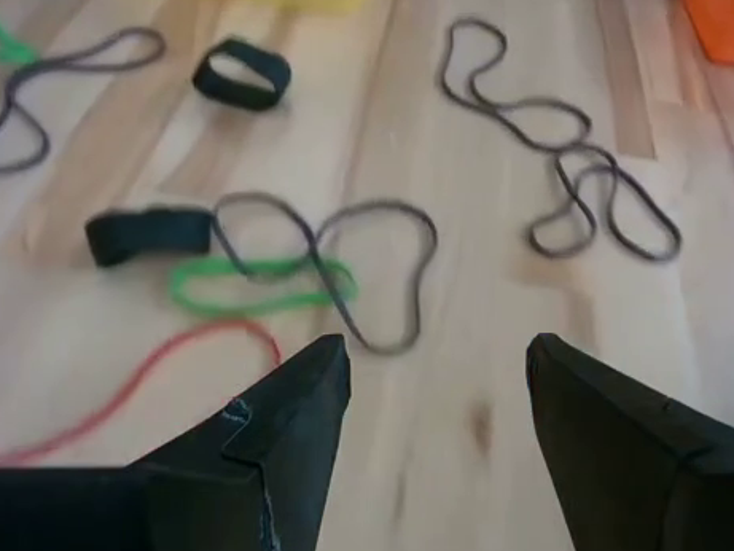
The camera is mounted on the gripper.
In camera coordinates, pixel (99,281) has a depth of 22.3 centimetres.
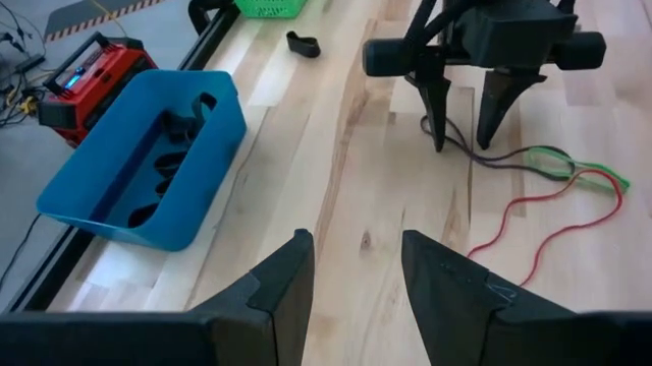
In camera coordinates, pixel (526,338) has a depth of 4.9 centimetres.
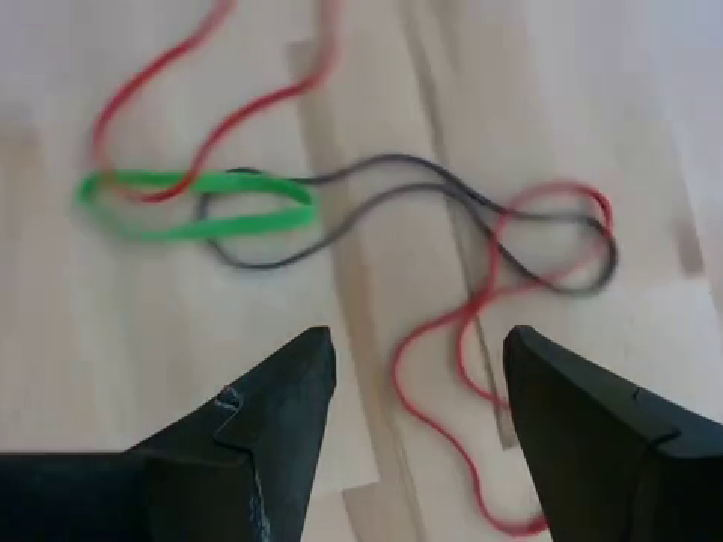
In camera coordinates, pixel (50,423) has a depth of 16.5 centimetres.
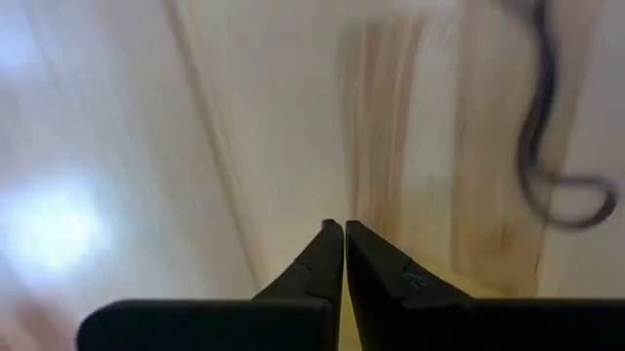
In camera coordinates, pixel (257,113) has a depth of 12.9 centimetres.
